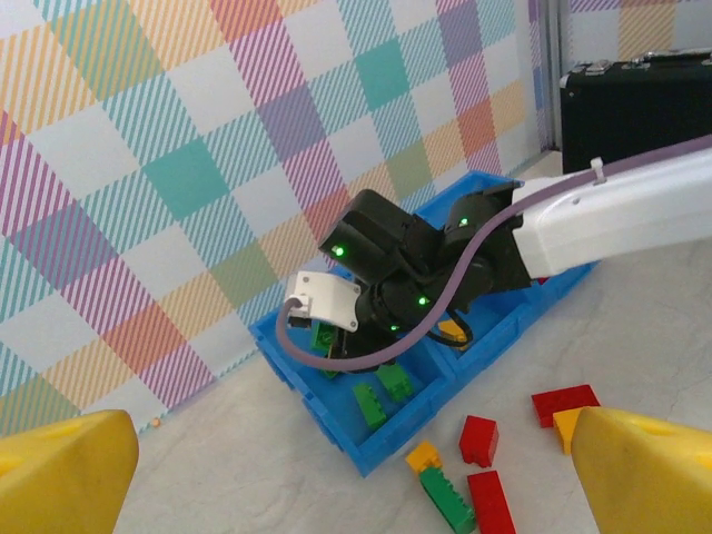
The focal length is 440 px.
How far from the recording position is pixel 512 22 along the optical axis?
2.637 ft

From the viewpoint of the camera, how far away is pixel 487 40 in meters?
0.788

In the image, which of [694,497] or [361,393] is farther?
[361,393]

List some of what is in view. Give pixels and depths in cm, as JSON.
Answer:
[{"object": "tray", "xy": [334, 428], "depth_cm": 46.3}]

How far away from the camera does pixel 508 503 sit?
436mm

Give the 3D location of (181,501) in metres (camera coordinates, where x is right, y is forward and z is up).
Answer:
(-0.217, 0.558, -0.300)

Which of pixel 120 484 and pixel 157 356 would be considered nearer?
pixel 120 484

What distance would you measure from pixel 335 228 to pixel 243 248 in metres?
0.357

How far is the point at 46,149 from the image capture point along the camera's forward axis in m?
0.505

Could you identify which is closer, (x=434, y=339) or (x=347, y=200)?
(x=434, y=339)

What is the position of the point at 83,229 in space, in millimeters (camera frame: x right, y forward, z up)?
(-342, 557, 50)

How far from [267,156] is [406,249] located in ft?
1.230

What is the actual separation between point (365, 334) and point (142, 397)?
441 mm

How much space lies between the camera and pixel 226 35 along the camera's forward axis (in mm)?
561

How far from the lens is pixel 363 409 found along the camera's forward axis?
536mm

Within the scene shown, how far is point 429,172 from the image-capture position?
0.827 metres

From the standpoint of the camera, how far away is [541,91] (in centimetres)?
90.5

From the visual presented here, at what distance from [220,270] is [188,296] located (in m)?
0.061
